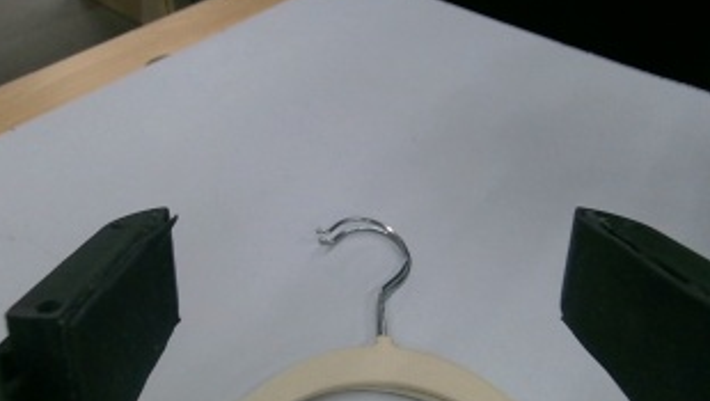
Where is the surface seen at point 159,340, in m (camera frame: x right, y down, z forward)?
(-0.035, 0.025, 0.085)

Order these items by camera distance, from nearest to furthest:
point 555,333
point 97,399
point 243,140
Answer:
point 97,399 < point 555,333 < point 243,140

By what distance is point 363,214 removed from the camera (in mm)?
304

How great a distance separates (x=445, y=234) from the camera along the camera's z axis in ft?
0.977

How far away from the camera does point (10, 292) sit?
0.244m

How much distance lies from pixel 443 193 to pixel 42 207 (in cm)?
24.8

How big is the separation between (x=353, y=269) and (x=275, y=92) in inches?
6.99

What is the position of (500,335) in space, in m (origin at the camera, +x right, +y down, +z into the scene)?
(0.072, 0.068, 0.254)

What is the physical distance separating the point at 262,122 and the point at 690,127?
12.69 inches

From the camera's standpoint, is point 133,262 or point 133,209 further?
point 133,209

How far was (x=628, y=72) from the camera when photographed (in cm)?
44.6

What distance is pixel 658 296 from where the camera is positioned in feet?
0.248

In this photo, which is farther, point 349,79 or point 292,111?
point 349,79

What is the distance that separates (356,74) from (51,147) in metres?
0.237

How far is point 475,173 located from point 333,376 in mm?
177

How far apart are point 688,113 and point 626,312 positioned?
39.8 cm

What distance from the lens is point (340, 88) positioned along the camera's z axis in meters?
0.398

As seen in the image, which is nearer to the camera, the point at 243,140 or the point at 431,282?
the point at 431,282

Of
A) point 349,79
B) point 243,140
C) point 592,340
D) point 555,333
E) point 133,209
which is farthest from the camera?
point 349,79

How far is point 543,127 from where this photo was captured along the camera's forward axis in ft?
1.250

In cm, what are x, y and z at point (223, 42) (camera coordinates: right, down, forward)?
(-11.8, -14.1, 43.5)

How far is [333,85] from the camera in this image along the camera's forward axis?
1.308 ft

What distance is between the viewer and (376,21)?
1.577 feet
